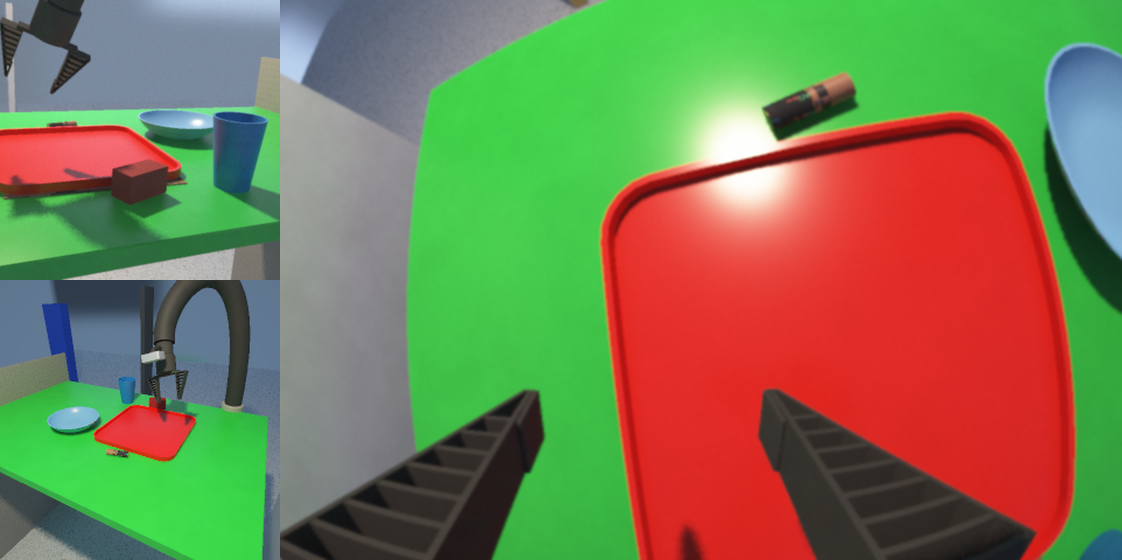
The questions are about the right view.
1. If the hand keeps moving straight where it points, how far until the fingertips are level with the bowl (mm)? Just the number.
57
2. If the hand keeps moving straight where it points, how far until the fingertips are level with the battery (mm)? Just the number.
139
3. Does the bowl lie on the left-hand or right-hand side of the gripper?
right
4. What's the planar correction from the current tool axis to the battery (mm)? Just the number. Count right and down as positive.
[103, -135]
